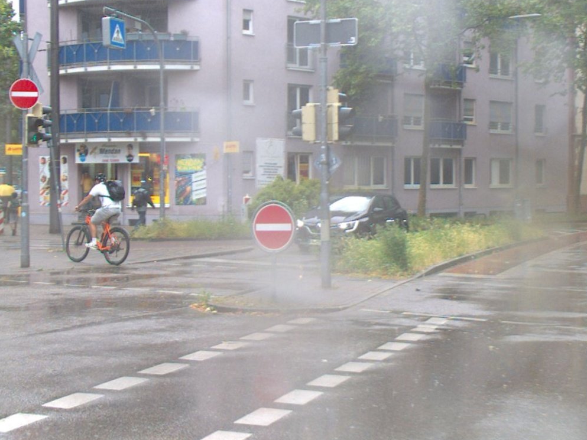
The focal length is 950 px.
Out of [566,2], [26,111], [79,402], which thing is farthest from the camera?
[566,2]

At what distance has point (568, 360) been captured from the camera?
901 centimetres

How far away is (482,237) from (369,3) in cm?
1488

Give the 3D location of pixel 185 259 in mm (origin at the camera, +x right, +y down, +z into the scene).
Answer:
(-1443, 503, 12918)

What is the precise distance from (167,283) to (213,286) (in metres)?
0.61

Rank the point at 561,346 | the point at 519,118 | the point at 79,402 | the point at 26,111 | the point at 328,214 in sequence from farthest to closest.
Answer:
1. the point at 519,118
2. the point at 26,111
3. the point at 328,214
4. the point at 561,346
5. the point at 79,402

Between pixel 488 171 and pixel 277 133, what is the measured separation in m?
13.9

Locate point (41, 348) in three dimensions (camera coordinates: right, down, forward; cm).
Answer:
(-248, 120, 957)

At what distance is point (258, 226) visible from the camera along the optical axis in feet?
42.9

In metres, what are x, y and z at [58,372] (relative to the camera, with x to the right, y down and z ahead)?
(-2.02, 1.25, 8.37)

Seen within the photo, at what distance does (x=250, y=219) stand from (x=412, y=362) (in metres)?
2.86

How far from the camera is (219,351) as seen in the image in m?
12.8

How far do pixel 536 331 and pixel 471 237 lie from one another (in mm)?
12702

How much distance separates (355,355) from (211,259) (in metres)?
2.30

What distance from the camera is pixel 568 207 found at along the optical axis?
2086 inches

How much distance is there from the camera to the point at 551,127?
51967 millimetres

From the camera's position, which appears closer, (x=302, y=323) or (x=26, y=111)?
(x=302, y=323)

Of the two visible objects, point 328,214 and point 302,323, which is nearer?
point 302,323

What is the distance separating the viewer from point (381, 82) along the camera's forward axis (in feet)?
122

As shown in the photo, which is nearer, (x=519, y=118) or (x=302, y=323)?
(x=302, y=323)

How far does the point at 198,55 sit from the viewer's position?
38.3m

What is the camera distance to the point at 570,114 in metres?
53.1

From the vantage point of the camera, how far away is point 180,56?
3827cm
